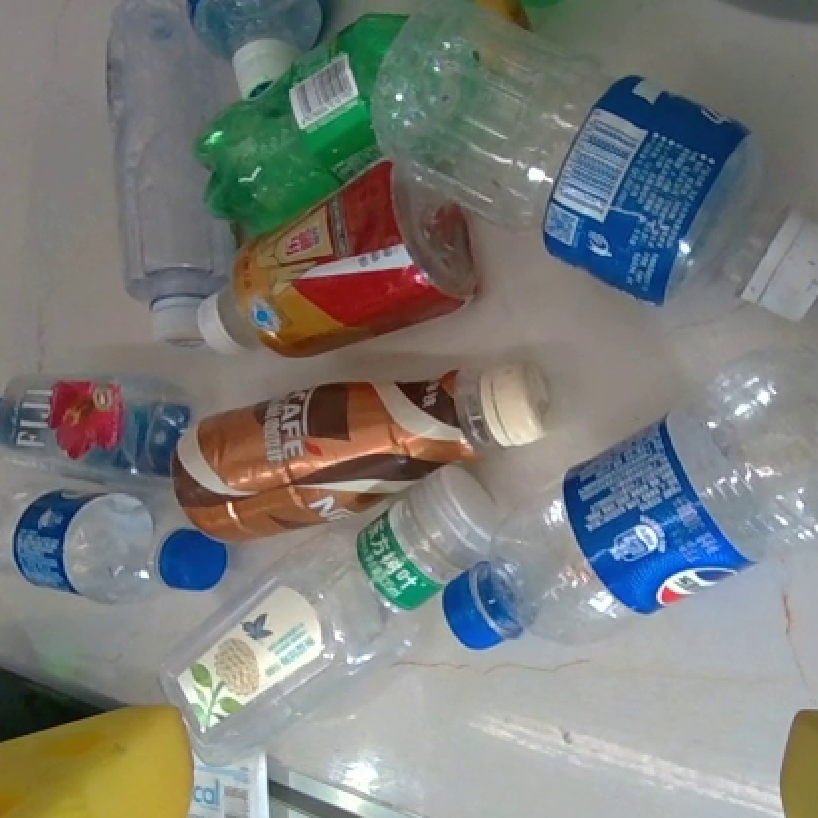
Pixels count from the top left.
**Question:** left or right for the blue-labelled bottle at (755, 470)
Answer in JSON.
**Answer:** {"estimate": "right"}

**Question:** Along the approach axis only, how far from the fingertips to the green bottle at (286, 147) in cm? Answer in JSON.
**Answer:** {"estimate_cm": 28.2}

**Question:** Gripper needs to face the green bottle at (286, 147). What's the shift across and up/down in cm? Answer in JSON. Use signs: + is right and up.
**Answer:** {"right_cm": -8.5, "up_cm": 4.7}

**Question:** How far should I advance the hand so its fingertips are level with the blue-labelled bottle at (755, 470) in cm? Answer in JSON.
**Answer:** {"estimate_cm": 13.1}

